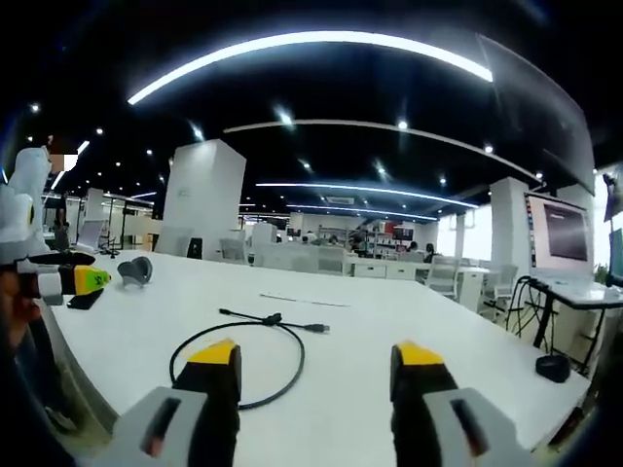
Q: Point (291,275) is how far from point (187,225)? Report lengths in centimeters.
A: ~262.9 cm
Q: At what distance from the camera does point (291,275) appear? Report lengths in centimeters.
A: ~114.5 cm
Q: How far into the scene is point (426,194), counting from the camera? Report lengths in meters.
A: ~5.088 m
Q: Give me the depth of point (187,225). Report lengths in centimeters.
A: ~286.1 cm
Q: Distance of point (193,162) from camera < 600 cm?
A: yes
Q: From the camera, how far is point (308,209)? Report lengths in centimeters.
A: ~591.9 cm
